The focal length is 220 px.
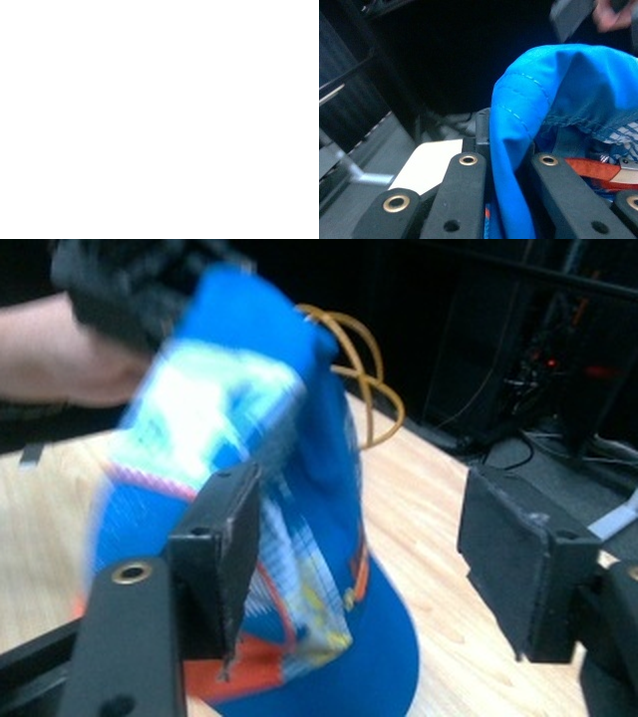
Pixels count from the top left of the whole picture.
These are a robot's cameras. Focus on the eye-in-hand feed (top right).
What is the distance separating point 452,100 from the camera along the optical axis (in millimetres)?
1650

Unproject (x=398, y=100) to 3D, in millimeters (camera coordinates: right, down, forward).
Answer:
(-542, -131, 1445)

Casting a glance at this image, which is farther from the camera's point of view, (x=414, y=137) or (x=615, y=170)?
(x=414, y=137)

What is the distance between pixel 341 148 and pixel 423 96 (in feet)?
3.536

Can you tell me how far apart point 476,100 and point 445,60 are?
376 millimetres

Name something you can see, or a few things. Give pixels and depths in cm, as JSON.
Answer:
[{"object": "metal buckle", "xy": [636, 172], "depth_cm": 12.6}]

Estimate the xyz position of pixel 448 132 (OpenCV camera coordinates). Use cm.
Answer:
(-24.2, 11.1, 177.5)

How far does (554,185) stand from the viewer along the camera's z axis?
6.2 centimetres

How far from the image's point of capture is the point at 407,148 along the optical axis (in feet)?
6.022

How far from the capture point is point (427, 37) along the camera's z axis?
1.298 m

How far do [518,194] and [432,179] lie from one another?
0.469 m

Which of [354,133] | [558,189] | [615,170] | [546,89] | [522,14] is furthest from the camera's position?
[354,133]

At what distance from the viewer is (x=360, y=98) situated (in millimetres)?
2165

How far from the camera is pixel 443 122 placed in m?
1.587

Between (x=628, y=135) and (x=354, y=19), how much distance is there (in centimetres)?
138.6

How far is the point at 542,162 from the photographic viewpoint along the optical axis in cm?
7.3

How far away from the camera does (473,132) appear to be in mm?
1611

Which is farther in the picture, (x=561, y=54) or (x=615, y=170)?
(x=615, y=170)
